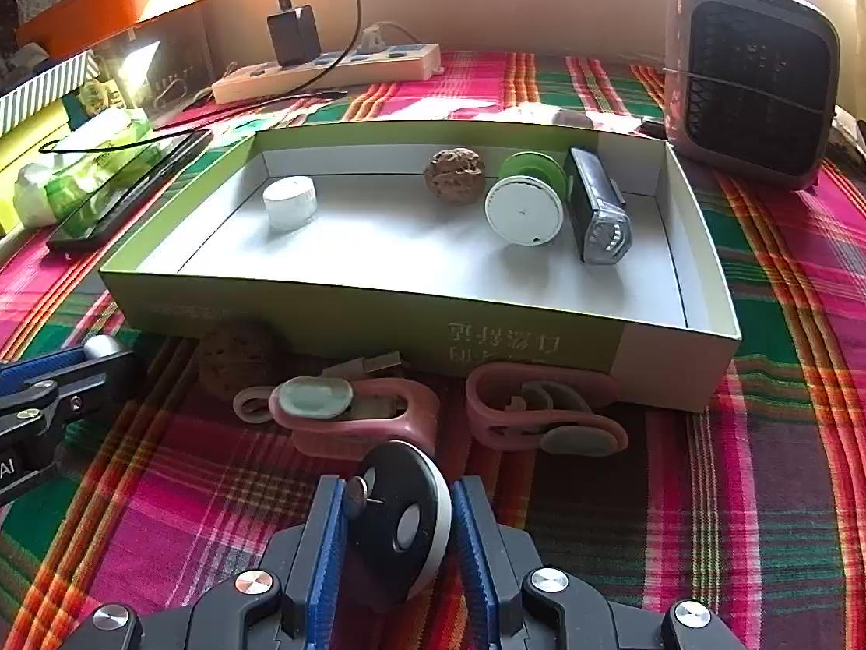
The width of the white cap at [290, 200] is 27 mm.
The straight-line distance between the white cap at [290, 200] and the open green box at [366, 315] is 112 mm.
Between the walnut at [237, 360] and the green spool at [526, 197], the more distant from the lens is the green spool.
